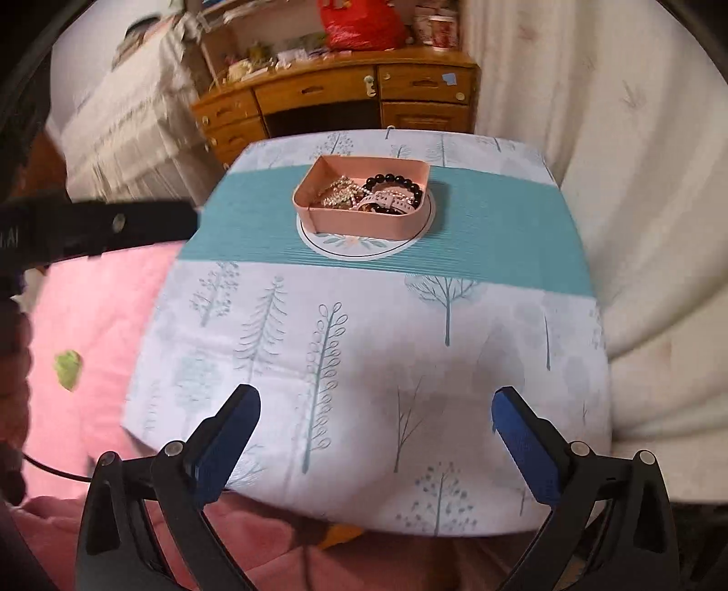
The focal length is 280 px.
**What's the distance to the pink jewelry tray at (364, 200) from the camera position, in centimeters?**
38.0cm, roughly.

**Between the spot at (244, 240) and the spot at (194, 103), what's closest to the camera?**
That's the spot at (244, 240).

**Tell me how far into the scene the spot at (391, 467) sits, measured from the camera. (in centimeters)**
Estimated at 23.5cm.

**Camera-to-spot at (490, 333) range, in centimeters?**
I'd estimate 28.7cm.

**I need to know which of the spot at (228, 215) and the spot at (517, 286) is farther from the camera.**
The more distant is the spot at (228, 215).

**Work out how far the spot at (240, 222) is from the camera's viewpoint. (in centimeters)**
I'd say 41.5cm.

